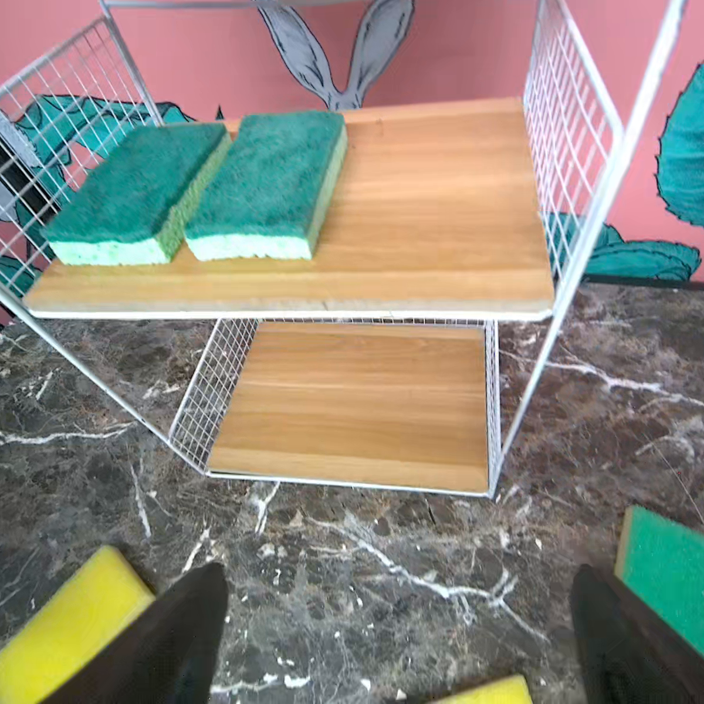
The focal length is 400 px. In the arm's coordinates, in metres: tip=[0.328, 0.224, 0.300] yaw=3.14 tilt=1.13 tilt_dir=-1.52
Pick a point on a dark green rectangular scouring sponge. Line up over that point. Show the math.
Dark green rectangular scouring sponge: pixel (667, 563)
Where the gripper would land: (430, 660)
Gap right in the image ≈ 0.201 m
Gap up in the image ≈ 0.058 m
Image right, in the arm's axes = (cos(yaw), sin(yaw)) = (cos(3.14), sin(3.14)) = (-1.000, 0.002)
Image up, in the arm's axes = (-sin(yaw), cos(yaw)) = (-0.002, -1.000)
Move = gap right × image right + gap up × image up = 0.201 × (-1.000, 0.002) + 0.058 × (-0.002, -1.000) = (-0.201, -0.058) m
Target = tip + move = (0.328, 0.224) + (-0.201, -0.058) = (0.127, 0.166) m
Distance to move = √((-0.201)² + (-0.058)²) = 0.209 m
Lined up to begin with (within 0.02 m)? 0.209 ≥ 0.02, so no
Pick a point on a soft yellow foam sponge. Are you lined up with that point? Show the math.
Soft yellow foam sponge: pixel (101, 599)
Where the gripper would land: (430, 660)
Gap right in the image ≈ -0.287 m
Gap up in the image ≈ 0.043 m
Image right, in the arm's axes = (cos(yaw), sin(yaw)) = (cos(3.14), sin(3.14)) = (-1.000, 0.002)
Image up, in the arm's axes = (-sin(yaw), cos(yaw)) = (-0.002, -1.000)
Move = gap right × image right + gap up × image up = -0.287 × (-1.000, 0.002) + 0.043 × (-0.002, -1.000) = (0.287, -0.044) m
Target = tip + move = (0.328, 0.224) + (0.287, -0.044) = (0.615, 0.180) m
Distance to move = √(0.287² + (-0.044)²) = 0.290 m
Lined up (within 0.02 m)? 0.290 ≥ 0.02, so no
